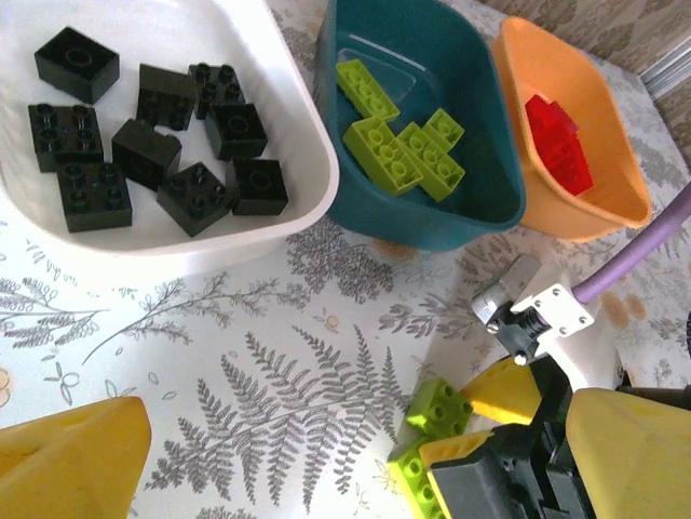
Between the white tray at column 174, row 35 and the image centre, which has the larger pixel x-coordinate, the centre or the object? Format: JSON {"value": "the centre"}
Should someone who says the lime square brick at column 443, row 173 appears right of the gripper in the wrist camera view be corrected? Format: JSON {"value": "no"}
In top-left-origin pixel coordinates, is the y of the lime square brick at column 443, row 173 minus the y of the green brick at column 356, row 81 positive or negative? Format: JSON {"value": "positive"}
